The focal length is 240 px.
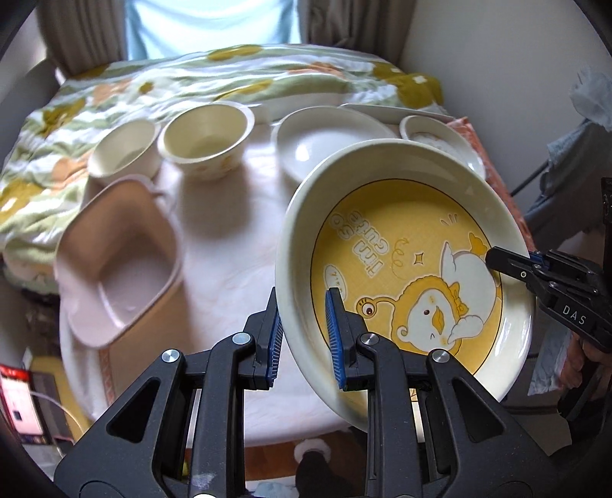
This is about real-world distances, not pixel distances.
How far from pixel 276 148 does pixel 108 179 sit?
0.778 ft

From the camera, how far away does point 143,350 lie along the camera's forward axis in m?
0.19

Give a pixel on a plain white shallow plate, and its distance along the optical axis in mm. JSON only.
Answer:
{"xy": [328, 141], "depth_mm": 357}

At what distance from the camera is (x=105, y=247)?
0.22 metres

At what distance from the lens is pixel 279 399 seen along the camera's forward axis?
0.18 metres

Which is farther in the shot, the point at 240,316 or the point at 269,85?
the point at 269,85

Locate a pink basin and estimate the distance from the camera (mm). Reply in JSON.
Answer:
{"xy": [118, 261], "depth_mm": 234}

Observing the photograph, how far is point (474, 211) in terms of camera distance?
0.15 meters

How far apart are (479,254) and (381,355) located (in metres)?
0.14

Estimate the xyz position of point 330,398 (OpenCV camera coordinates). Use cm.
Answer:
(1.0, 6.6, 7.9)

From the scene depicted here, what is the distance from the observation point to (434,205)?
16.1 cm

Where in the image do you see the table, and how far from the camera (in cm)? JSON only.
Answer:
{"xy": [229, 245], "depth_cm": 25.3}

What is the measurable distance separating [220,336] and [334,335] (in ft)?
0.55

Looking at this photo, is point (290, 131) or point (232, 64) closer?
point (290, 131)

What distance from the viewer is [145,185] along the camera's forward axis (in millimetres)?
205

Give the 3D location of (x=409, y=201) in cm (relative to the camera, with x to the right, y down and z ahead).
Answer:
(7.7, -2.5, 16.1)

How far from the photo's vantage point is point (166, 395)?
4.8 cm

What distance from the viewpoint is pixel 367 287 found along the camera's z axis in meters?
0.14

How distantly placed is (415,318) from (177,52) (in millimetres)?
1566

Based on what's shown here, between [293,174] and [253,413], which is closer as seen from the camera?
[253,413]
